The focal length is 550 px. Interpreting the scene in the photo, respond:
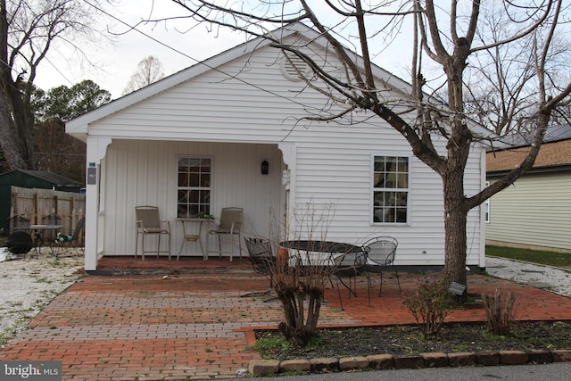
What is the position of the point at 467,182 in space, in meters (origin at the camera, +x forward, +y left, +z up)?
(11.55, -3.82, 0.17)

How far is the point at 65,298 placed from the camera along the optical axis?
8211mm

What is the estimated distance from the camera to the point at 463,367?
5324mm

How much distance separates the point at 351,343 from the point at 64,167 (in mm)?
35189

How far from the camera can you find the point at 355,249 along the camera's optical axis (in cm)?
848

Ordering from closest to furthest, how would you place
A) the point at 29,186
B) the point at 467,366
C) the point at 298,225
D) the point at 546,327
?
the point at 467,366, the point at 546,327, the point at 298,225, the point at 29,186

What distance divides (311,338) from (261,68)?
260 inches

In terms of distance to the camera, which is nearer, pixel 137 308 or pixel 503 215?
pixel 137 308

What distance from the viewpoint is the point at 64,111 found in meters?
39.1

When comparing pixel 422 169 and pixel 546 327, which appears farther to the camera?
pixel 422 169

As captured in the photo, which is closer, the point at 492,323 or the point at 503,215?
the point at 492,323

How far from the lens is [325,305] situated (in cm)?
802

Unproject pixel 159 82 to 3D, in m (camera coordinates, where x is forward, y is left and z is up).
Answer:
(10.46, 2.41, 2.06)

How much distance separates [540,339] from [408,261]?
525 centimetres

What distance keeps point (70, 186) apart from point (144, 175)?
9.48 meters

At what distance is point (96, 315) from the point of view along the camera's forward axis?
23.5 feet

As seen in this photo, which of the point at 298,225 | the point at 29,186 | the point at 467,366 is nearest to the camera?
the point at 467,366

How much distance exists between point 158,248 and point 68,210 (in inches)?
246

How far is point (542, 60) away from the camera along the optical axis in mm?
8227

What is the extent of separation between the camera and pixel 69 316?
7.07 metres

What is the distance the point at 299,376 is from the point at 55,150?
120 ft

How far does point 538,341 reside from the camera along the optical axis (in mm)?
6023

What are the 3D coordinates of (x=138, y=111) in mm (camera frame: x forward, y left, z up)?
(10484, 2804, 1517)
